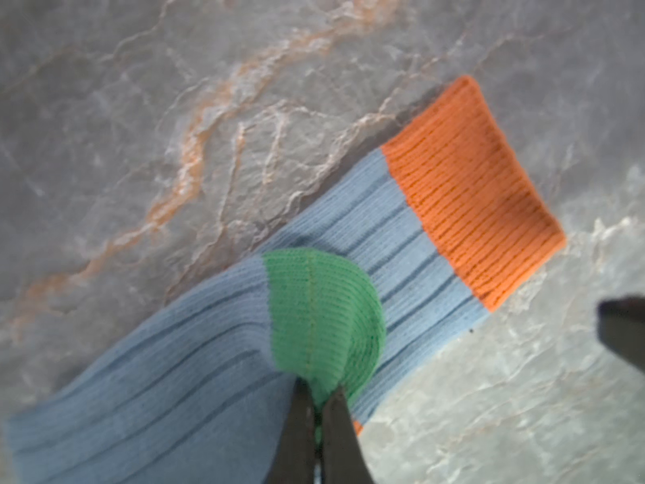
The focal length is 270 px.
How much distance lies between the sock seen at column 171, row 377 and the spot at column 535, row 30, point to point?
Options: 121 millimeters | 57 millimeters | 176 millimeters | 83 millimeters
Answer:
176 millimeters
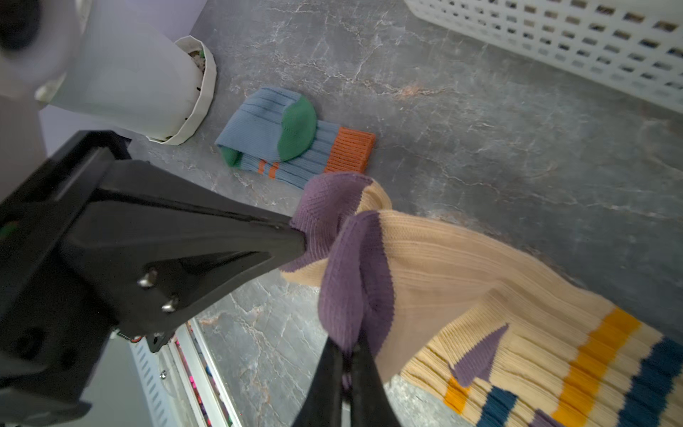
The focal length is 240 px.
How much distance lies between the blue-grey sock seen at column 274, row 140 and the spot at column 175, row 214, point to point?
Options: 191 millimeters | 131 millimeters
Answer:
191 millimeters
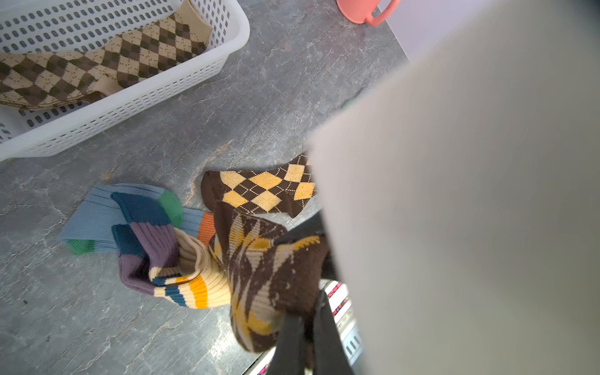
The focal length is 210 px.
How much distance lies between the blue-grey sock seen at column 97, row 214 and the spot at column 216, row 68, point to point?
Options: 140 millimeters | 76 millimeters | 258 millimeters
Answer:
258 millimeters
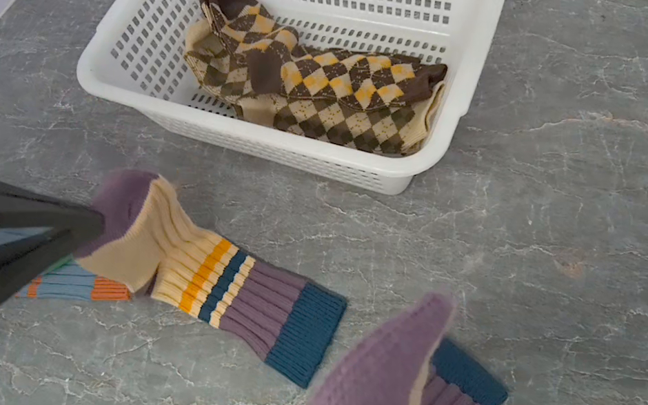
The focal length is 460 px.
How much distance lies between the spot at column 181, row 330 and the white basket seen at column 486, row 29, point to point?
Options: 191 millimeters | 347 millimeters
Answer:
347 millimeters
